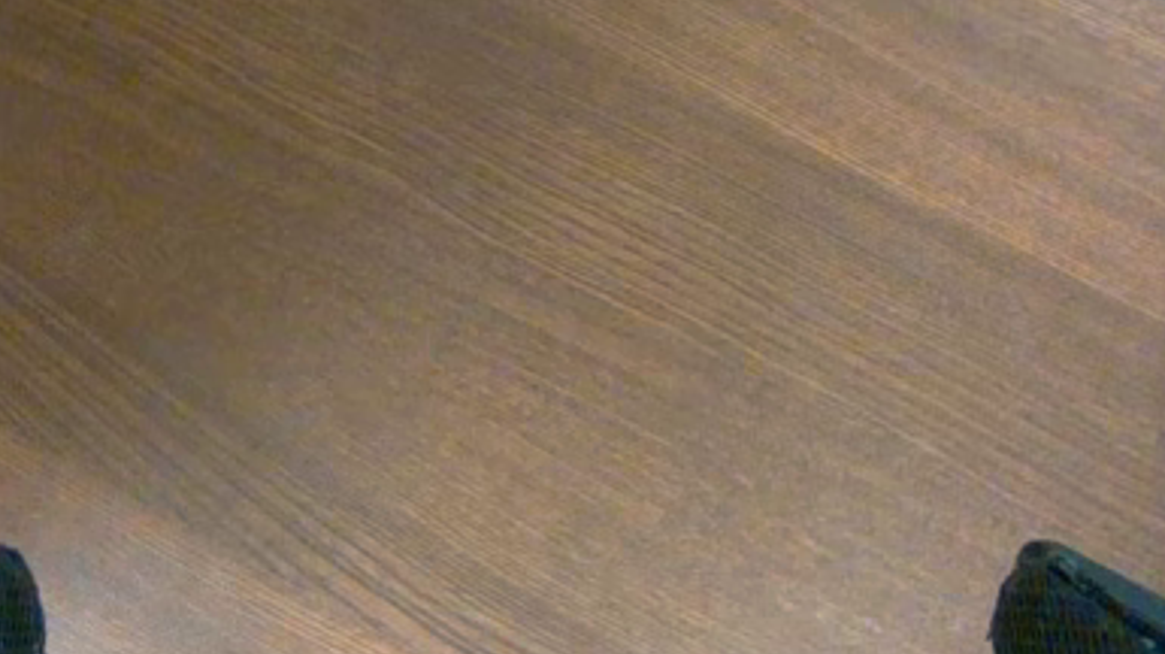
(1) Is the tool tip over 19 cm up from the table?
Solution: yep
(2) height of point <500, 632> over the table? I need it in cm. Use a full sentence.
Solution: Point <500, 632> is 0.0 cm above the table.
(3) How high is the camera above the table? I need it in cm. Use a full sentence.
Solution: The camera is 43.8 cm above the table.
